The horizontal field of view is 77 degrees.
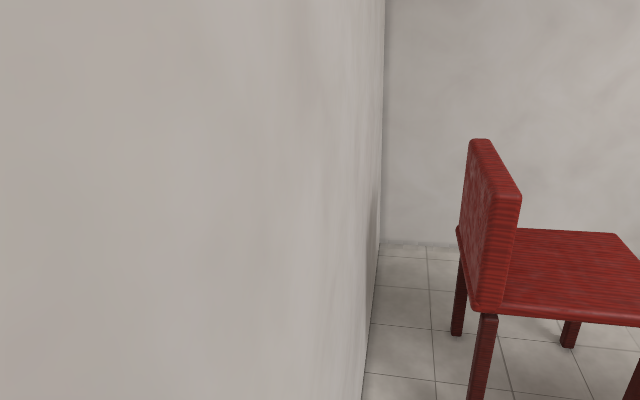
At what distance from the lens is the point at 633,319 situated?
45.24 inches

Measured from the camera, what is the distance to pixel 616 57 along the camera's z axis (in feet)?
6.348

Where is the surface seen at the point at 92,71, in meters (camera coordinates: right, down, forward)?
(-0.085, -0.048, 0.150)

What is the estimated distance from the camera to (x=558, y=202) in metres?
2.303

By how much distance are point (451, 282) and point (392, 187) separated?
0.652 meters

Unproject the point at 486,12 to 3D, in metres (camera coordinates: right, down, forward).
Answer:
(0.816, -0.919, 1.958)

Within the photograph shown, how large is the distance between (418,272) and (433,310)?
325mm

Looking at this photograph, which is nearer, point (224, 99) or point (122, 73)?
point (122, 73)

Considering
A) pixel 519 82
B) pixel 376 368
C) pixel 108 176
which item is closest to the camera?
pixel 108 176

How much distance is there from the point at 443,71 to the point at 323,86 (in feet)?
5.723

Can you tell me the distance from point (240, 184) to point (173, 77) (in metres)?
0.106

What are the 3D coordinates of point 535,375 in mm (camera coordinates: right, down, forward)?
(907, 738, 1680)

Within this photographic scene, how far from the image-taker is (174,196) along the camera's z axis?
0.683ft

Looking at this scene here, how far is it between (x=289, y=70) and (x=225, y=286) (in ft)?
0.764

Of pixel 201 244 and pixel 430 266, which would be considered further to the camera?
pixel 430 266

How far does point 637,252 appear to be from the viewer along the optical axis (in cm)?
234.2

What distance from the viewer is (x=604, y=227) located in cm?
231.5

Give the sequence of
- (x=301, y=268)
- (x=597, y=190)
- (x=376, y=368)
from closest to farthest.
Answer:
1. (x=301, y=268)
2. (x=376, y=368)
3. (x=597, y=190)

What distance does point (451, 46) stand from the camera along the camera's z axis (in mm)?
2054

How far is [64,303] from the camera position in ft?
0.465

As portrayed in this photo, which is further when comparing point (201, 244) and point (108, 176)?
point (201, 244)

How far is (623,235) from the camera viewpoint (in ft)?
7.591

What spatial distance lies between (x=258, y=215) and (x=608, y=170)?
8.058ft
